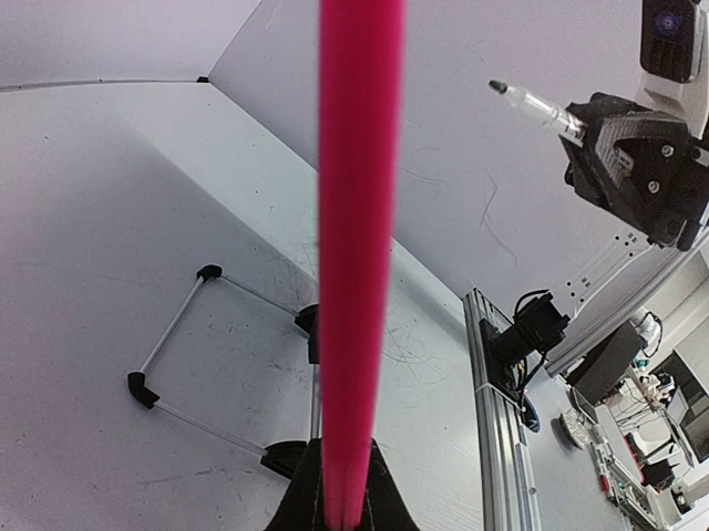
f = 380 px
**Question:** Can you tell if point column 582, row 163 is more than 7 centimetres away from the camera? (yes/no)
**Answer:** Yes.

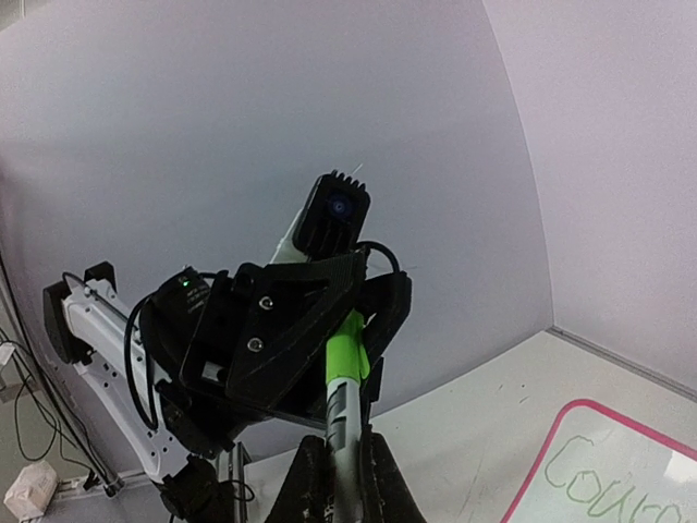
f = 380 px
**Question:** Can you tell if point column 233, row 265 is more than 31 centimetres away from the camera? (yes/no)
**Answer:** Yes.

